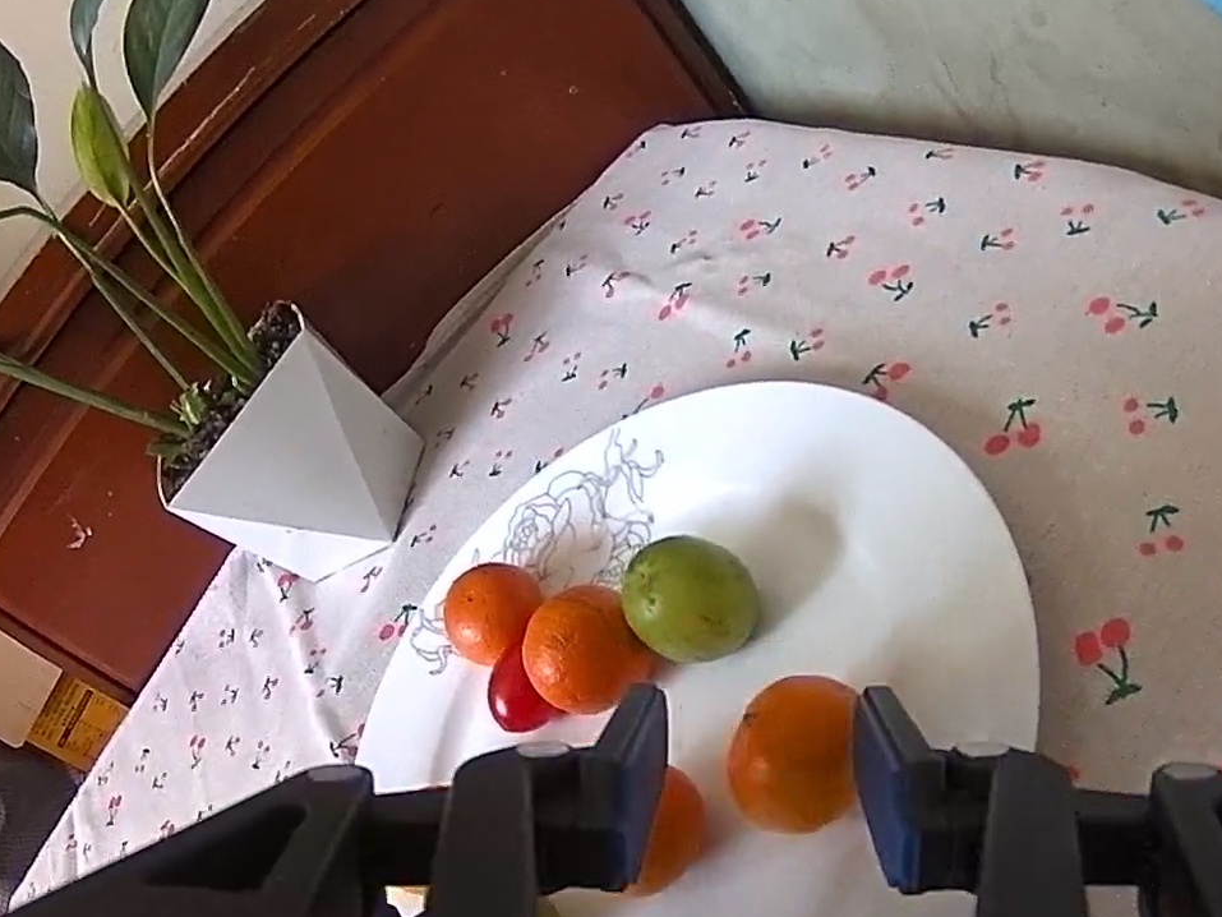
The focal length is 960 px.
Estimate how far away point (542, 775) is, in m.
0.10
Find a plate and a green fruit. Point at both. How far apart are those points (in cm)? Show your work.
Plate: pixel (880, 556), depth ~ 22.0 cm
Green fruit: pixel (688, 597), depth ~ 21.5 cm
Gap in the image plane ~ 4.5 cm
Depth gap = 22.0 - 21.5 = 0.5 cm
Total distance = sqrt(gap in the image plane**2 + depth gap**2) = sqrt(4.5**2 + 0.5**2) = 4.5 cm
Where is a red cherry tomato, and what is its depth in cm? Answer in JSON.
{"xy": [519, 706], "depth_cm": 24.2}
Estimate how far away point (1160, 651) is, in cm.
17.8
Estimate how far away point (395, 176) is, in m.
0.40
